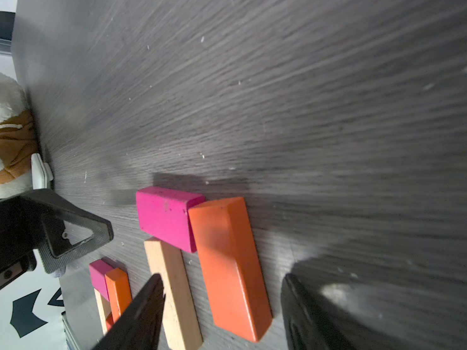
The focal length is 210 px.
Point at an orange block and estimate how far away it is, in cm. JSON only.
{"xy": [240, 307], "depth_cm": 9.8}
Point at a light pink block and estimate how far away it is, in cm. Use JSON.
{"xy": [162, 204], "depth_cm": 13.0}
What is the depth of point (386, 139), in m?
0.065
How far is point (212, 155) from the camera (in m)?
0.116
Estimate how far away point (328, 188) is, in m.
0.079
